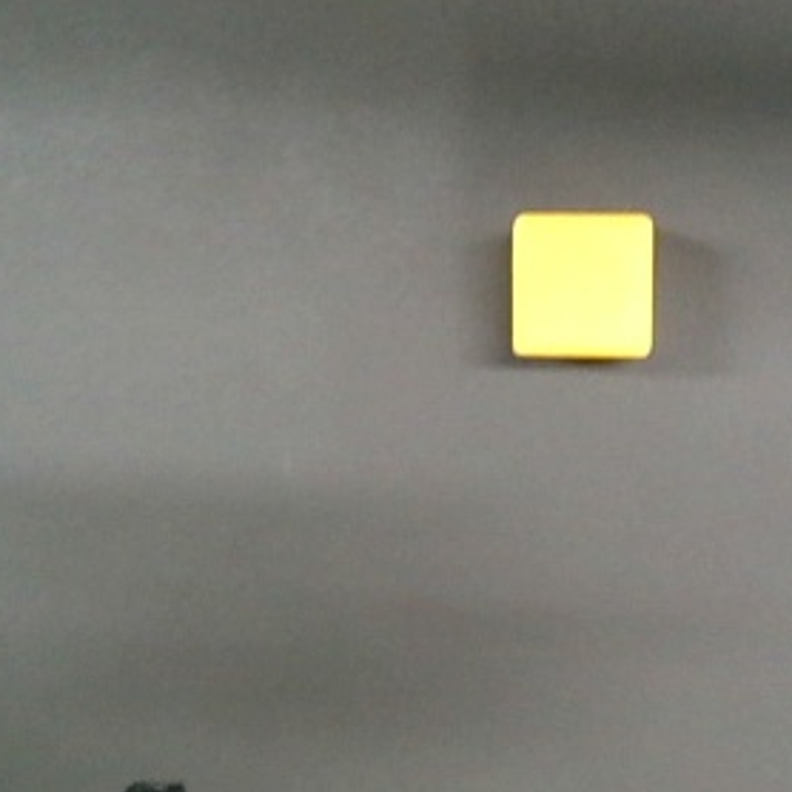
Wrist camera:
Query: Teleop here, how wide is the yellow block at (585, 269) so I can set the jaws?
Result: Around 2.0 in across.
